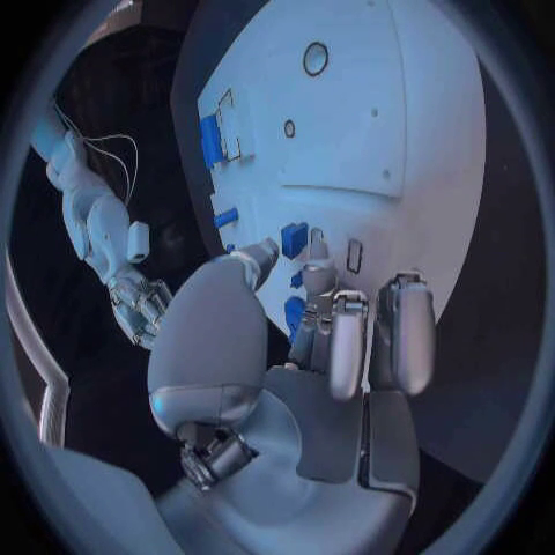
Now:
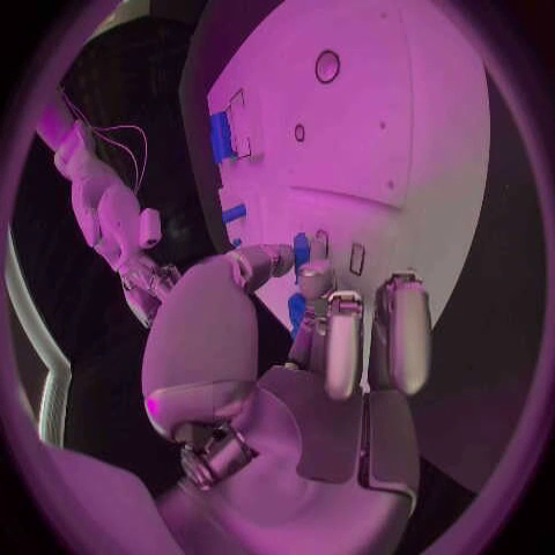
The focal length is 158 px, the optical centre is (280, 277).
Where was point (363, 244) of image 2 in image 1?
[360, 240]
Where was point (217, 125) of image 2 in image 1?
[208, 129]
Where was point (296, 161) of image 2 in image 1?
[287, 158]
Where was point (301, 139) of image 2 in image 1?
[291, 135]
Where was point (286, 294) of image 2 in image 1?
[282, 296]
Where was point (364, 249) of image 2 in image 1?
[362, 245]
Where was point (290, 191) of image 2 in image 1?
[282, 190]
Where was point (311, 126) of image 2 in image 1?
[301, 120]
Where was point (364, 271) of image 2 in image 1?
[362, 268]
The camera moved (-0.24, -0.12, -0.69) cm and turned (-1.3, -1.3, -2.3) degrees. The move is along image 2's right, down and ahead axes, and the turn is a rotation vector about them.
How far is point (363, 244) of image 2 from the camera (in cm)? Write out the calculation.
Same point in image 1: (360, 240)
Lens distortion: too large to triangulate
Depth ≈ 11.6 cm
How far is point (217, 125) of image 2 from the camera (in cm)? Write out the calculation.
Same point in image 1: (208, 129)
Lens distortion: too large to triangulate
Depth ≈ 17.3 cm
